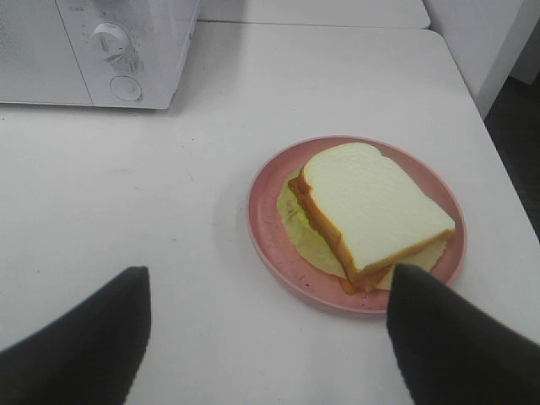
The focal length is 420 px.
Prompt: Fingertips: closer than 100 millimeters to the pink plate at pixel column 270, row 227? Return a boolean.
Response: false

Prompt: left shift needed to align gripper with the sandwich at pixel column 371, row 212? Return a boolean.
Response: false

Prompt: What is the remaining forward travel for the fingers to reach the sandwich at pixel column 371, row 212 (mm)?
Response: 241

